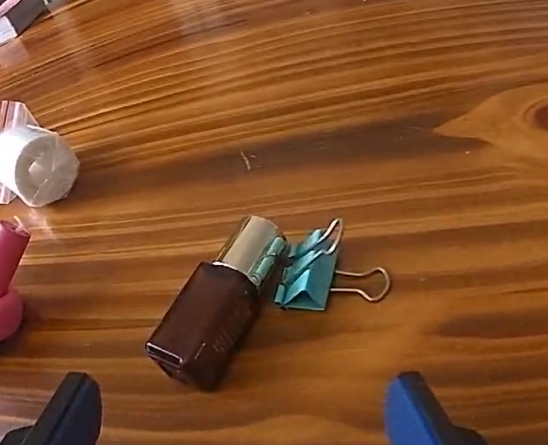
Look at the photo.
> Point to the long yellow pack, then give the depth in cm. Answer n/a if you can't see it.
n/a
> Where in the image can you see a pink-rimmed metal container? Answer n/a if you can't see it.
n/a
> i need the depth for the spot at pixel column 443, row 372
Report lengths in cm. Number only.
13.7
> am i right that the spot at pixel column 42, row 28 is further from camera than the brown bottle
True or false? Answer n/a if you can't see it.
true
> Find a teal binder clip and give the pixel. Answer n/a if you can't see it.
column 309, row 270
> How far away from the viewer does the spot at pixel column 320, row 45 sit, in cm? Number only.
28.5
